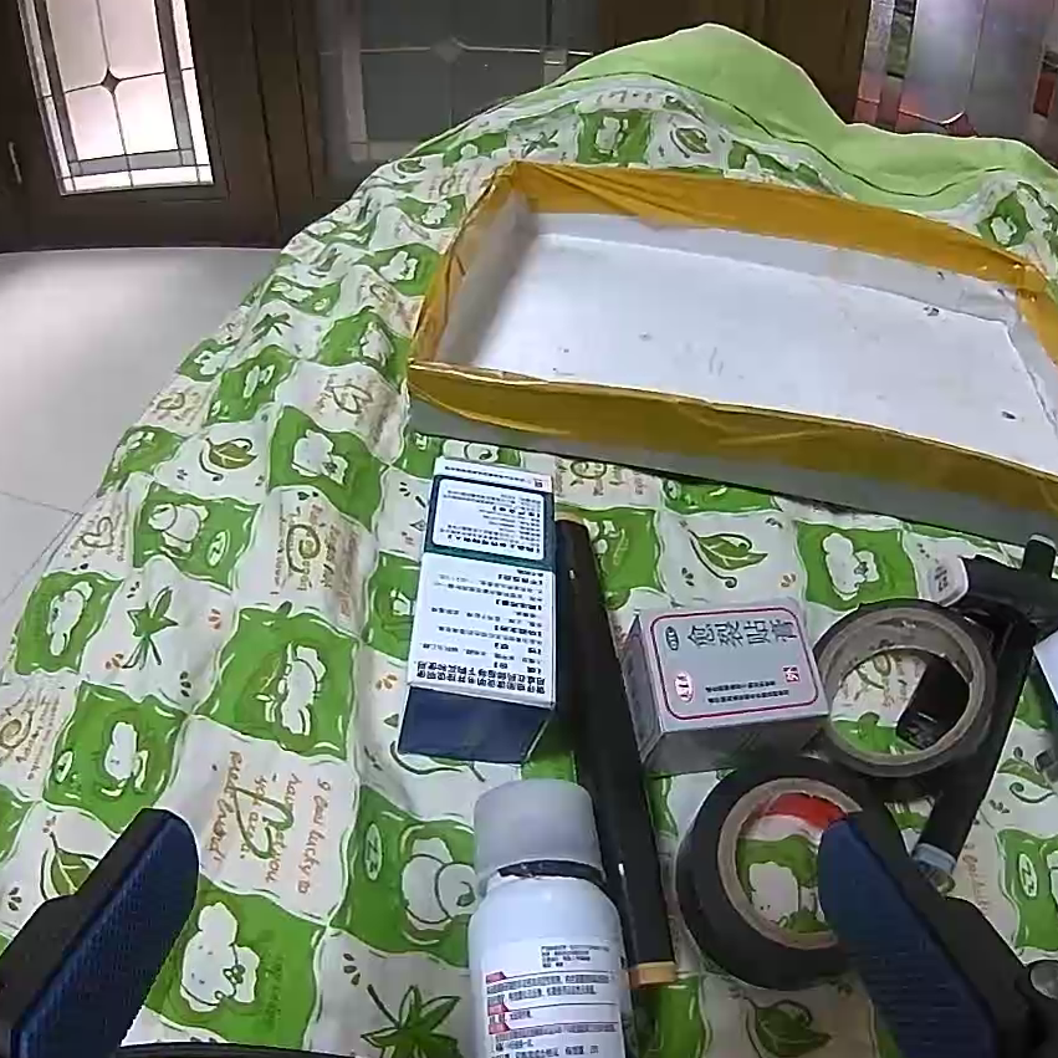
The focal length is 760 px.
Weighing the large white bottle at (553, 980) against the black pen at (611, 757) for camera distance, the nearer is the large white bottle.
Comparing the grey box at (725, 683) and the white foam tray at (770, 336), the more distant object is the white foam tray.
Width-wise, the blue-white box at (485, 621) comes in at 3.5 cm.
